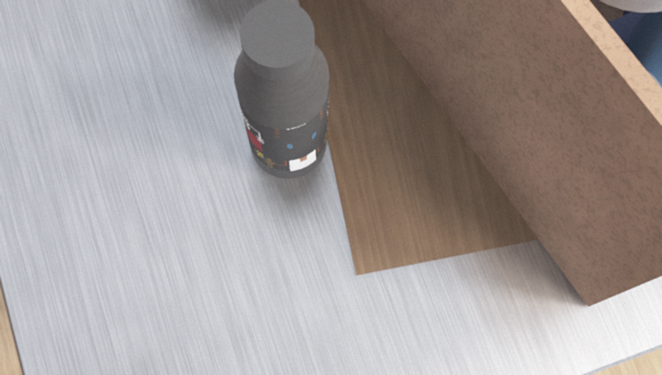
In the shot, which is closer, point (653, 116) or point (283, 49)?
point (653, 116)

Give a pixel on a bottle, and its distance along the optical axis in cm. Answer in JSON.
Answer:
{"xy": [282, 89], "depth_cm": 34.6}

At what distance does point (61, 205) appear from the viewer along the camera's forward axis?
446mm

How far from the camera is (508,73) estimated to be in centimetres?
36.4

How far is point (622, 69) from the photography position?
28.6 cm

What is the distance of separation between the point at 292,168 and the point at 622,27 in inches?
7.28

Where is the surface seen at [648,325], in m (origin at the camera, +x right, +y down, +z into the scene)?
(0.167, 0.073, 0.433)

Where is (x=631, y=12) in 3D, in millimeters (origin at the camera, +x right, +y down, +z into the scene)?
(155, -90, 424)

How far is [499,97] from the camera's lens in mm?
386

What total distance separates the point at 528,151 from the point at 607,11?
0.455 feet

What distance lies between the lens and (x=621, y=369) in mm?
1335

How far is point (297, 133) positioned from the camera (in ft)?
1.258

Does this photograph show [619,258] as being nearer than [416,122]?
Yes

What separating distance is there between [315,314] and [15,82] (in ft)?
0.704

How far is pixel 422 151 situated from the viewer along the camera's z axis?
456mm

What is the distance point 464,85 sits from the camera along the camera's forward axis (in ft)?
1.363

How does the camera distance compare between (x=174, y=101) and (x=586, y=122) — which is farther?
(x=174, y=101)

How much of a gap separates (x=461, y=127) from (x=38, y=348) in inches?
9.96
